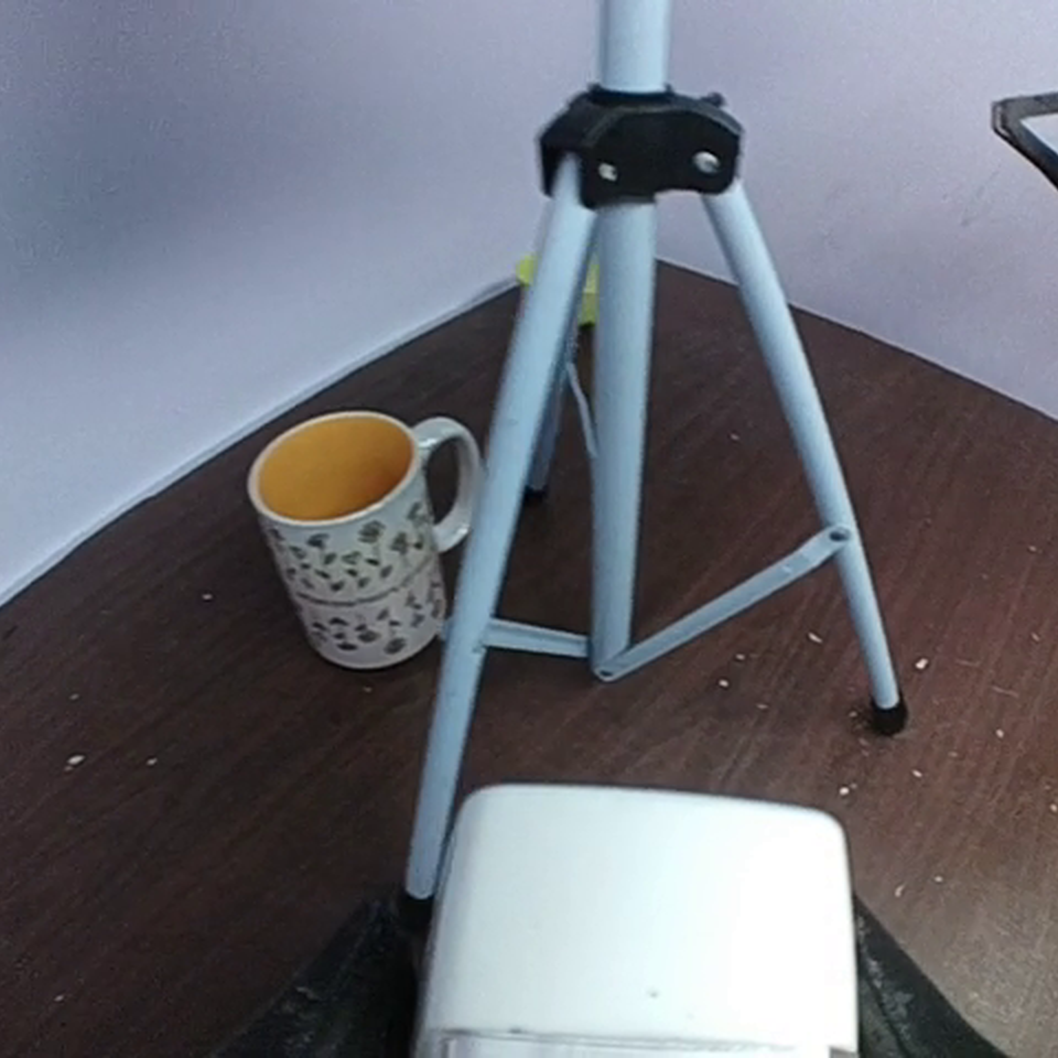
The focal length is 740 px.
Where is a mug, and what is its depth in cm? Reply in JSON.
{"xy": [349, 534], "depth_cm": 32.6}
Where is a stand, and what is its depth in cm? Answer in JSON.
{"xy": [633, 142], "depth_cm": 18.1}
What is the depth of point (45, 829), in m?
0.32
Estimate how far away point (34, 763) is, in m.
0.34
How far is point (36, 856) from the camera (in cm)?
30.4
